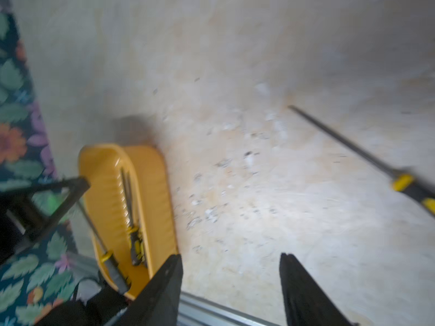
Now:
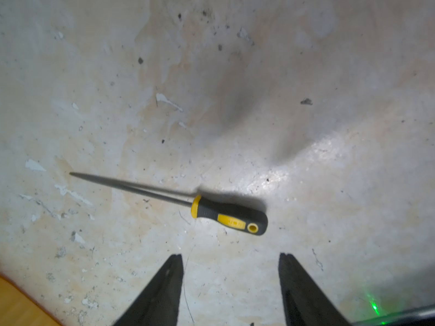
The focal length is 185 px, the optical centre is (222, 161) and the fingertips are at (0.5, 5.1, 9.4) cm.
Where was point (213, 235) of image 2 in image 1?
[387, 216]
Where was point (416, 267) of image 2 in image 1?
out of view
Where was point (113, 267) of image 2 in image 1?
[258, 196]
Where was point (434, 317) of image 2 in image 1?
out of view
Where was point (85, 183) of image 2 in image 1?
[295, 118]
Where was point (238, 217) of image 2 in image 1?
out of view
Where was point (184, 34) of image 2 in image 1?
out of view
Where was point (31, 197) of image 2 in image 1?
[238, 110]
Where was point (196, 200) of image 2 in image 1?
[408, 176]
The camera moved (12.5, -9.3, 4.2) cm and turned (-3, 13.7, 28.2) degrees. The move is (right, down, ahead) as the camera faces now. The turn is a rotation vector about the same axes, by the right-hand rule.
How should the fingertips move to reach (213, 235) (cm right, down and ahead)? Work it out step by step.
Match in image 1: (387, 216)
Lens distortion: small
Without the rotation = (387, 216) rotated by (3, -13.7, -28.2) degrees = (324, 137)
Parallax in x = 324 - 213 = 111 px
Pixels from centre = 324 - 222 = 102 px
Depth = (focal length * move right - pixels from centre * move ahead) / parallax = (185 * 12.5 - 102 * 4.2) / 111 = (2312.5 - 428.4) / 111 = 1884.1 / 111 = 17.0 cm
Right of the camera: about -0.8 cm
Down from the camera: about 6.3 cm
From the fingertips = (right, down, depth) - fingertips = (-0.8, 6.3, 17.0) - (0.5, 5.1, 9.4) = (-1.3, 1.2, 7.6) cm
Between the fingers? no
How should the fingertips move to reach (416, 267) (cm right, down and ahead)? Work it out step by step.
Match in image 1: out of view, so can't triangulate
Depth by eye: about 15.6 cm
Right of the camera: about 16.5 cm
Down from the camera: about 8.5 cm
From the fingertips = (right, down, depth) - fingertips = (16.5, 8.5, 15.6) - (0.5, 5.1, 9.4) = (16.0, 3.4, 6.2) cm
Between the fingers? no
